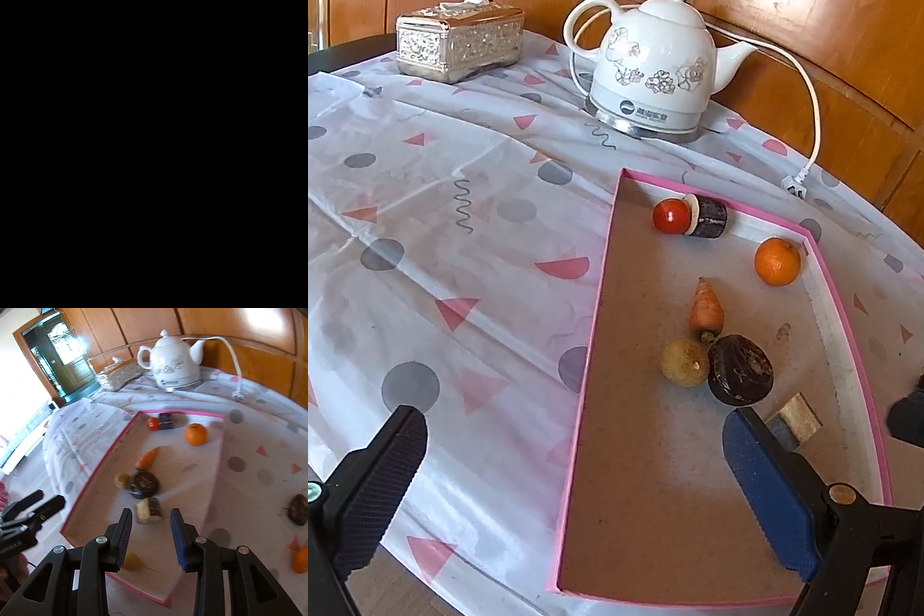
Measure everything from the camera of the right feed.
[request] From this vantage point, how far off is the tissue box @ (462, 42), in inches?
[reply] 17.5 in
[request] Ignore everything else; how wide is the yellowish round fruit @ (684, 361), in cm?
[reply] 2.7 cm
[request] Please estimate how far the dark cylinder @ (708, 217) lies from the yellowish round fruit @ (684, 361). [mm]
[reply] 140 mm
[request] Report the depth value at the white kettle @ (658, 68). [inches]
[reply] 15.1 in
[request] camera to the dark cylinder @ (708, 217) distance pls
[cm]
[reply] 29.5 cm
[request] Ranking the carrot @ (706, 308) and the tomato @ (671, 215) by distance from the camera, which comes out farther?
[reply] the tomato
